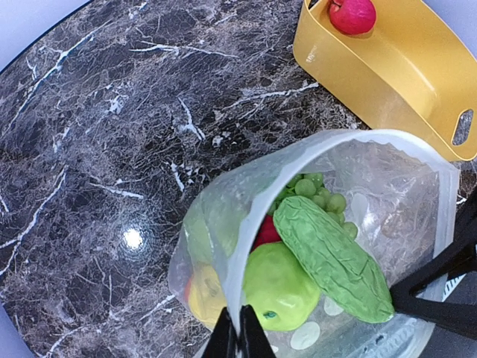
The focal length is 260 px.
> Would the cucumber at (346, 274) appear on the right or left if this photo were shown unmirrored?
Right
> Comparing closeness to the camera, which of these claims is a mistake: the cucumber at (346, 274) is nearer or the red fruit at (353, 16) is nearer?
The red fruit is nearer
